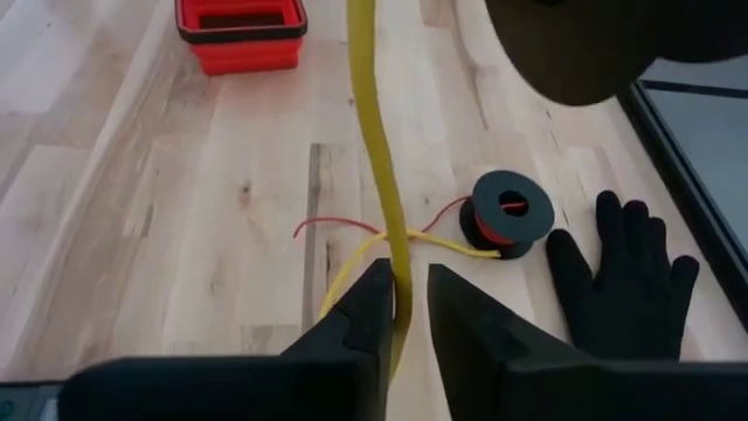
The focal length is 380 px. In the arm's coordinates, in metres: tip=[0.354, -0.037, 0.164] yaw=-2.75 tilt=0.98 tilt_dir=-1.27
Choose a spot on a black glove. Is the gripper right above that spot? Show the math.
Black glove: pixel (625, 281)
Where the gripper would land: (359, 390)
Error right in the picture ~ 0.209 m
Error up in the picture ~ 0.081 m
Picture right, in the arm's axes = (cos(yaw), sin(yaw)) = (cos(-2.75), sin(-2.75)) = (-0.924, -0.382)
Picture up, in the arm's axes = (-sin(yaw), cos(yaw)) = (0.382, -0.924)
Move = error right * picture right + error up * picture up = 0.209 * (-0.924, -0.382) + 0.081 * (0.382, -0.924) = (-0.162, -0.155) m
Target = tip + move = (0.354, -0.037) + (-0.162, -0.155) = (0.192, -0.192) m
Distance to move = sqrt((-0.162)**2 + (-0.155)**2) = 0.224 m
Lined up (within 0.02 m)? 0.224 >= 0.02, so no
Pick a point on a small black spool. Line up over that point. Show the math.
Small black spool: pixel (508, 211)
Where the gripper would land: (359, 390)
Error right in the picture ~ 0.113 m
Error up in the picture ~ 0.129 m
Picture right, in the arm's axes = (cos(yaw), sin(yaw)) = (cos(-2.75), sin(-2.75)) = (-0.924, -0.382)
Picture up, in the arm's axes = (-sin(yaw), cos(yaw)) = (0.382, -0.924)
Move = error right * picture right + error up * picture up = 0.113 * (-0.924, -0.382) + 0.129 * (0.382, -0.924) = (-0.055, -0.162) m
Target = tip + move = (0.354, -0.037) + (-0.055, -0.162) = (0.299, -0.199) m
Distance to move = sqrt((-0.055)**2 + (-0.162)**2) = 0.171 m
Already lined up (within 0.02 m)? 0.171 >= 0.02, so no
